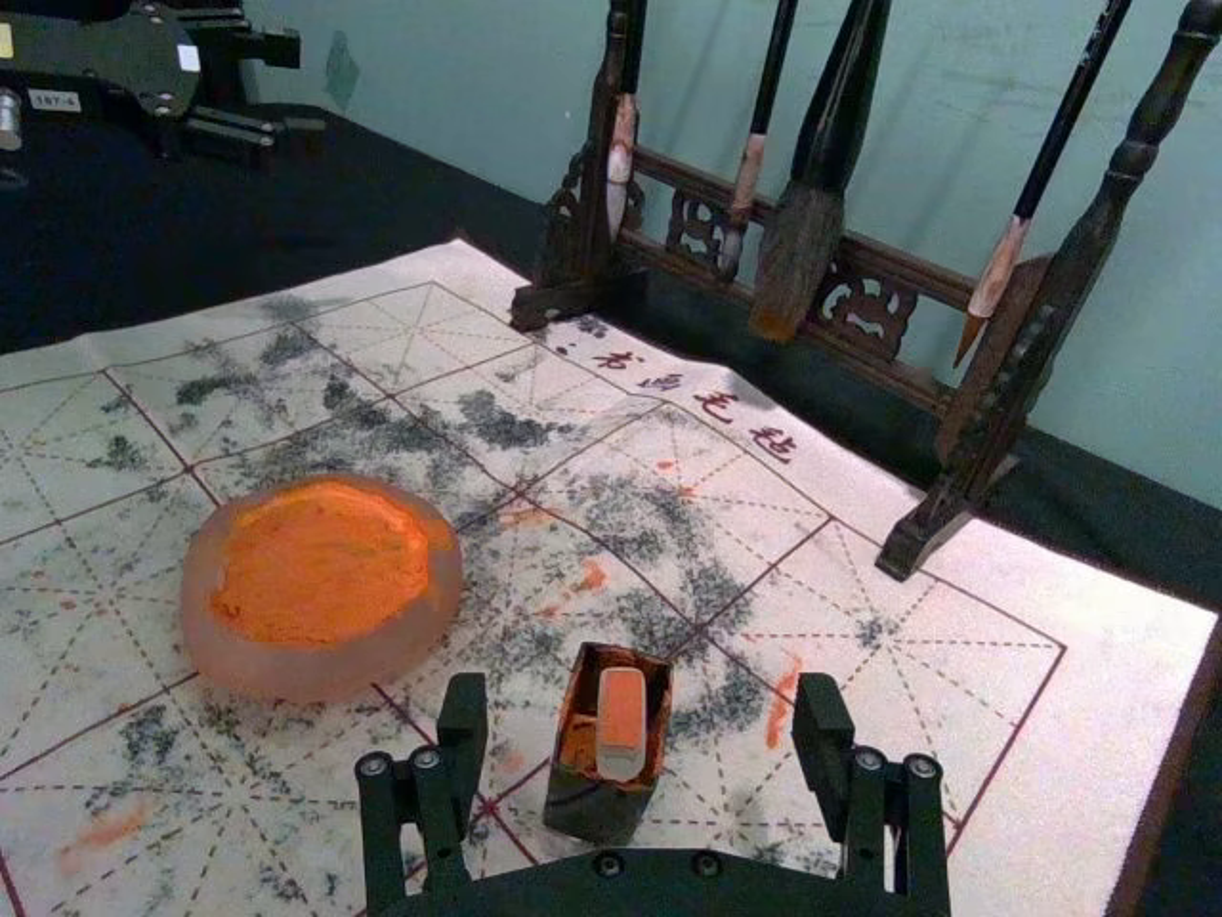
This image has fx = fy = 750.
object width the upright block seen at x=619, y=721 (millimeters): 11
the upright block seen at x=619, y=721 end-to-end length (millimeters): 26
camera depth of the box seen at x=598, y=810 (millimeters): 193
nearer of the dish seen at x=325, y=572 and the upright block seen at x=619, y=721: upright block
